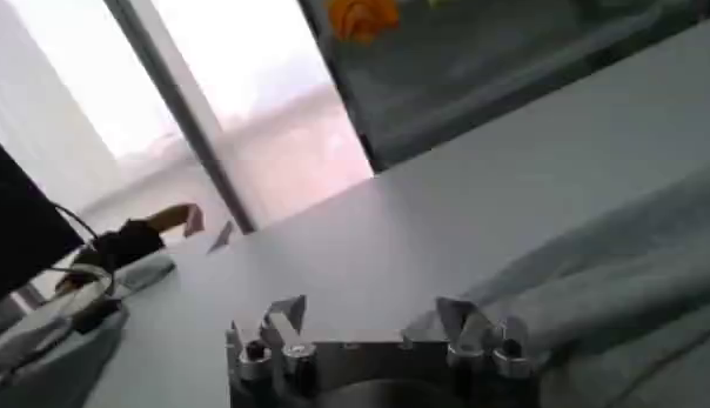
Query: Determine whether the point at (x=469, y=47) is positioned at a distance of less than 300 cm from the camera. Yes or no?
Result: Yes.
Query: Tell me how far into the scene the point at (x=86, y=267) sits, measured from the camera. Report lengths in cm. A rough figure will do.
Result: 149 cm.
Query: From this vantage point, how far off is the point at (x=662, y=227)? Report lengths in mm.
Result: Somewhere near 273 mm.
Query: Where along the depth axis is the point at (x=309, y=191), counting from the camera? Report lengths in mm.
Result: It's roughly 1852 mm from the lens.
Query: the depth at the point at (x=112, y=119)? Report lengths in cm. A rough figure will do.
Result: About 173 cm from the camera.
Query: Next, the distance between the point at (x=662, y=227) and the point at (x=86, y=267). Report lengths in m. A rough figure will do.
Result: Just about 1.78 m.
